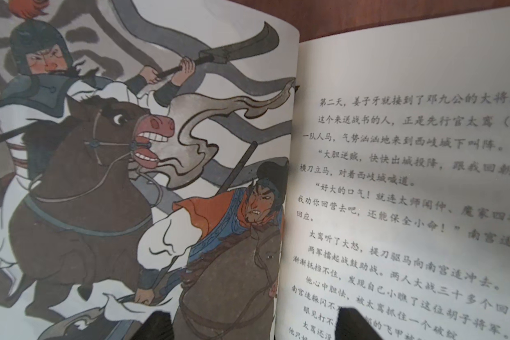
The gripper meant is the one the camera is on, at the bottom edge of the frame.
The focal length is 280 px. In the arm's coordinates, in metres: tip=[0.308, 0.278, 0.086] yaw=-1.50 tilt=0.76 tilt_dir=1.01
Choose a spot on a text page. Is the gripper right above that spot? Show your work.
Text page: at (471, 205)
Where the gripper would land: (342, 261)
Offset right in the picture ≈ 0.057 m
Offset up in the picture ≈ 0.035 m
Picture right, in the arm's axes = (cos(yaw), sin(yaw)) = (cos(-1.50), sin(-1.50)) = (0.071, -0.997)
Picture up, in the arm's axes = (-sin(yaw), cos(yaw)) = (0.997, 0.071)
Move = offset right × picture right + offset up × picture up = 0.057 × (0.071, -0.997) + 0.035 × (0.997, 0.071) = (0.039, -0.054) m
Goal = tip + move = (0.308, 0.278) + (0.039, -0.054) = (0.347, 0.224) m
Distance to move = √(0.039² + (-0.054)²) = 0.067 m
Lined up (within 0.02 m)? 0.067 ≥ 0.02, so no
